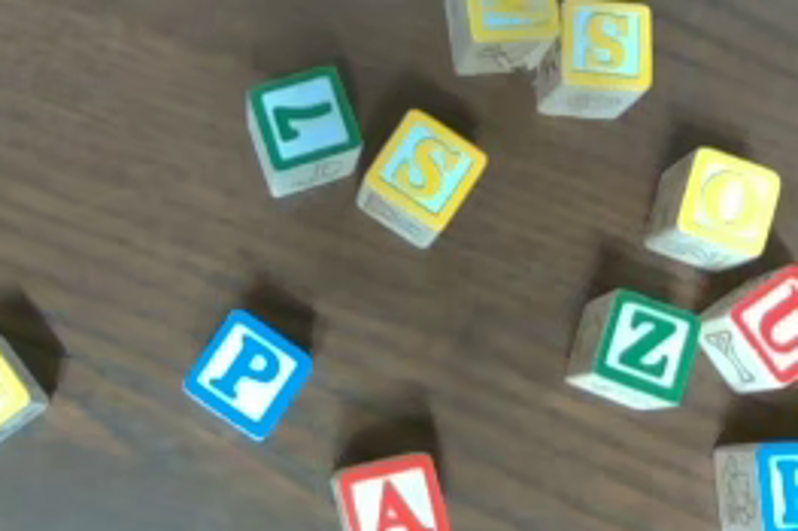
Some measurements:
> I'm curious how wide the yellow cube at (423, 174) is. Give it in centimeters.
~3.0 centimetres
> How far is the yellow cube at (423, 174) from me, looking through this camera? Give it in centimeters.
~31.5 centimetres
